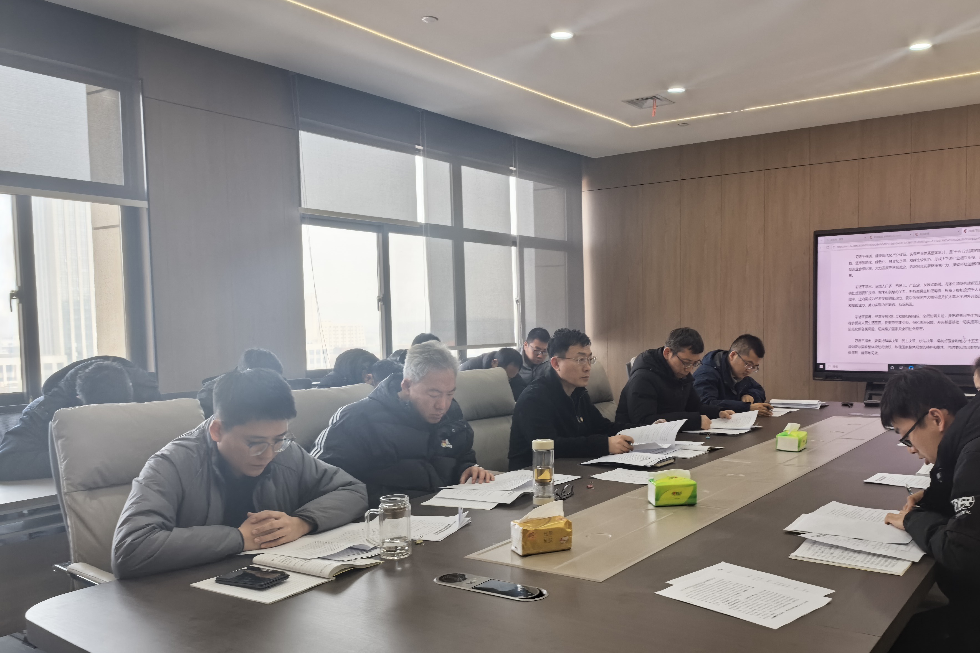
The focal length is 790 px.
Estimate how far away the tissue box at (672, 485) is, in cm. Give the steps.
Endpoints: (647, 487), (696, 487)
Physical span ~ 15.9 cm
Span in pixels = 696 - 647 = 49 px
Depth = focal length * physical span / span in pixels = 790 * 15.9 / 49 = 256.3 cm
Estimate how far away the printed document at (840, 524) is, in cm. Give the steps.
Endpoints: (787, 526), (910, 540)
Physical span ~ 34.9 cm
Span in pixels = sqrt((910 - 787)**2 + (540 - 526)**2) = 124 px
Depth = focal length * physical span / span in pixels = 790 * 34.9 / 124 = 222.3 cm
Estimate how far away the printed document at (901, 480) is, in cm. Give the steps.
Endpoints: (867, 478), (930, 483)
Physical span ~ 22.9 cm
Span in pixels = sqrt((930 - 867)**2 + (483 - 478)**2) = 63 px
Depth = focal length * physical span / span in pixels = 790 * 22.9 / 63 = 287.2 cm
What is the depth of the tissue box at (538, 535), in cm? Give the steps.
Endpoints: (511, 539), (571, 531)
Physical span ~ 15.8 cm
Span in pixels = sqrt((571 - 511)**2 + (539 - 531)**2) = 61 px
Depth = focal length * physical span / span in pixels = 790 * 15.8 / 61 = 204.6 cm
